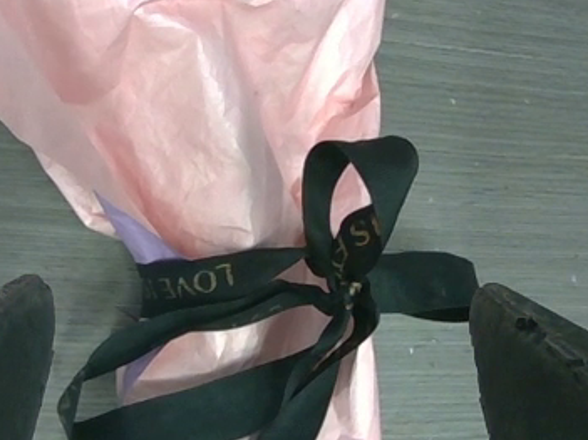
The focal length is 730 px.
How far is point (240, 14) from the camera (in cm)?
26.6
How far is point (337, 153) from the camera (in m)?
0.234
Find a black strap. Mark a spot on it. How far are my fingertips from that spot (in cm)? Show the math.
Where the fingertips would meet: pixel (259, 297), depth ≈ 14.9 cm
Black strap: pixel (215, 293), depth ≈ 28.7 cm
Ahead = object depth − fingertip depth = 28.7 − 14.9 = 13.8 cm
Right of the fingertips ≈ -2.0 cm
Down from the fingertips ≈ 1.5 cm
Straight-line distance = √(ahead² + right² + down²) = √(13.8² + (-2.0)² + 1.5²) = 14.0 cm
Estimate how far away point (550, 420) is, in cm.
10.5
